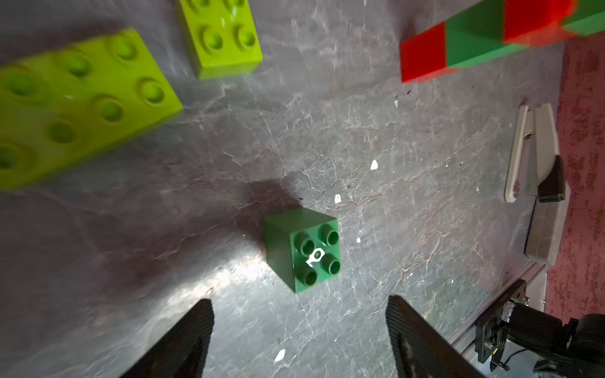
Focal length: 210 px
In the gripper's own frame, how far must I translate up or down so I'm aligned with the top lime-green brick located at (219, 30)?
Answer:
104 mm up
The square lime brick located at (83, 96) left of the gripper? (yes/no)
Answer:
yes
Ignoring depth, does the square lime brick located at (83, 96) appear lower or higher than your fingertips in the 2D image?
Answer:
higher
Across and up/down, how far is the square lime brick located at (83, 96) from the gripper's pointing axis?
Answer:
79 mm left, 81 mm up
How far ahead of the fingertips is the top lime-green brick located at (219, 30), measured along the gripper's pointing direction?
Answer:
approximately 57 mm
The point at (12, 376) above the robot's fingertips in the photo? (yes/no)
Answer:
no
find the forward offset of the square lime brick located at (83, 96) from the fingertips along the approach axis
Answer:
approximately 21 mm
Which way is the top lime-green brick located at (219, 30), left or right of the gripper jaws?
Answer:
left
